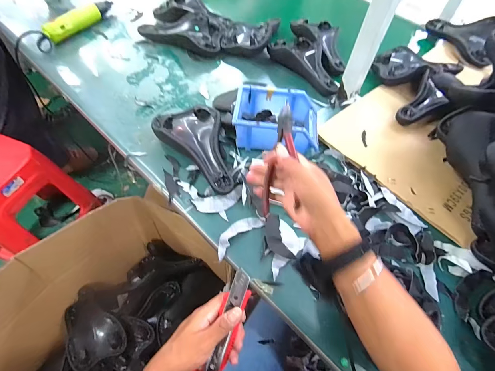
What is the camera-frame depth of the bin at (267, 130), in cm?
57.9
